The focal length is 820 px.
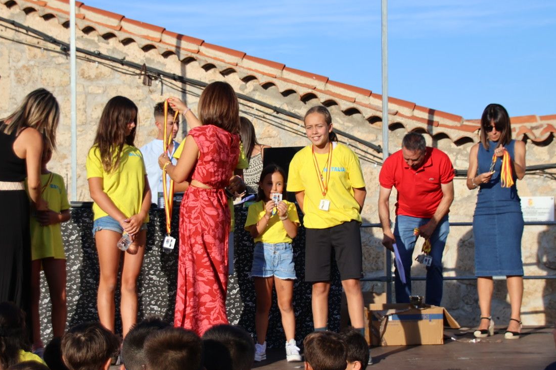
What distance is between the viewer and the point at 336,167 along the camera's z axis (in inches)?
223

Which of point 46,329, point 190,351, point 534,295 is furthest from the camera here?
point 534,295

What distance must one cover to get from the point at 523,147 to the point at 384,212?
119 centimetres

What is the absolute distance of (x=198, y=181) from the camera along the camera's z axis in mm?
4963

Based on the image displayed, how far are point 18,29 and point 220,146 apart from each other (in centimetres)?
532

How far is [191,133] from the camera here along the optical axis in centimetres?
494

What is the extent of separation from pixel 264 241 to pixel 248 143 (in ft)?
2.70

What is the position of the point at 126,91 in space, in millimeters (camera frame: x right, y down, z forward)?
(-1707, -1057, 9105)

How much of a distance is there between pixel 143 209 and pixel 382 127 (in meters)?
3.60

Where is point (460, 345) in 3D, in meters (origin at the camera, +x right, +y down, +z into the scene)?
(1.38, 1.21, 6.23)

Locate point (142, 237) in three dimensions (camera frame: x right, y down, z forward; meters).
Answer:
(-0.89, 0.35, 5.34)

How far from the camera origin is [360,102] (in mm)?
8917

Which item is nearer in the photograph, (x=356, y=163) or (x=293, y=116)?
(x=356, y=163)

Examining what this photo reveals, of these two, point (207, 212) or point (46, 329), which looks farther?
point (46, 329)

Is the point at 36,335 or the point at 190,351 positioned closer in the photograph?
the point at 190,351

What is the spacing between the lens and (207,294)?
194 inches

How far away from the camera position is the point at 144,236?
536cm

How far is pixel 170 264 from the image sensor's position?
6.12 meters

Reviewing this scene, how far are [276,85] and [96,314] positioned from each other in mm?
3739

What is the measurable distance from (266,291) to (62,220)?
150cm

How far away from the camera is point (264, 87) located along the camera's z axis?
900 cm

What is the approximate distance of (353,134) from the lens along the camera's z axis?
877cm

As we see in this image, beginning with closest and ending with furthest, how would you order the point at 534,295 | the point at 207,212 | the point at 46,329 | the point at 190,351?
the point at 190,351
the point at 207,212
the point at 46,329
the point at 534,295
